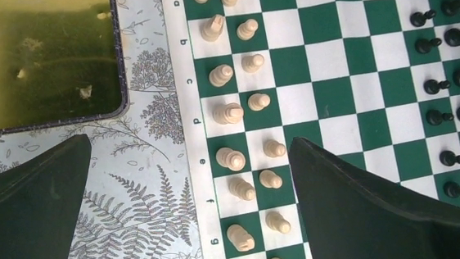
1. What's the distance between the gripper's fingertips and the board near column 345, row 71?
About 253 mm
